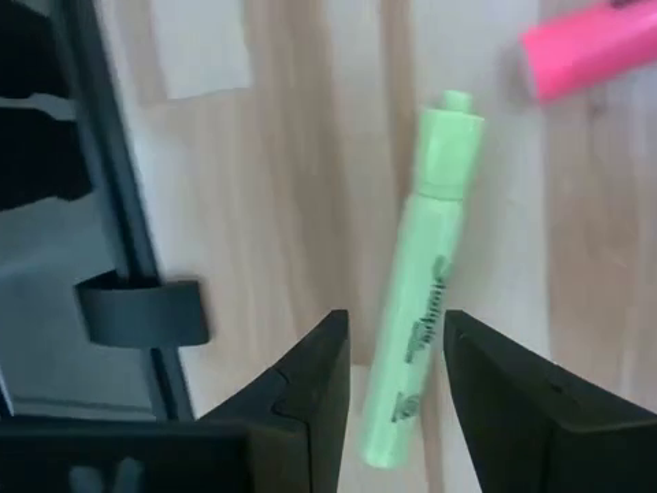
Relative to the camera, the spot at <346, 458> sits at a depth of 17 cm.
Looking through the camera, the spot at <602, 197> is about 12 cm away.
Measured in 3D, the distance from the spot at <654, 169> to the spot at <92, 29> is 18 cm.
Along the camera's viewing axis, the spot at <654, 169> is 11 cm out.
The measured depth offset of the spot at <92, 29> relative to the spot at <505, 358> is 8 cm.
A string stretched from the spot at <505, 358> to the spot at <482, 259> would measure 6 cm.
